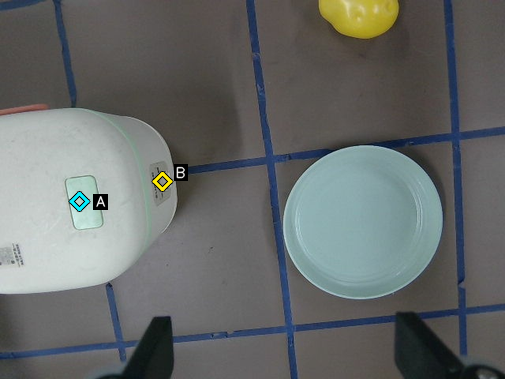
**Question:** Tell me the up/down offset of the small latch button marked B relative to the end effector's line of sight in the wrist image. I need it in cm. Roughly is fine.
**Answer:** up by 5 cm

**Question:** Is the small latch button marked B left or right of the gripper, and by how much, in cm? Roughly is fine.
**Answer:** left by 11 cm

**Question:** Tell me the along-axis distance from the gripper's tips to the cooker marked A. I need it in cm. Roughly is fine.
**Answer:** 15 cm

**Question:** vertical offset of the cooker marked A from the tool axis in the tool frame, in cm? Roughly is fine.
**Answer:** up by 3 cm

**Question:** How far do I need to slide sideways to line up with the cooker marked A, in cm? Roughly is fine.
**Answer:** left by 16 cm

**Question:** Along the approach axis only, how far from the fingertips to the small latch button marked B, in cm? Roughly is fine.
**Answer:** 23 cm

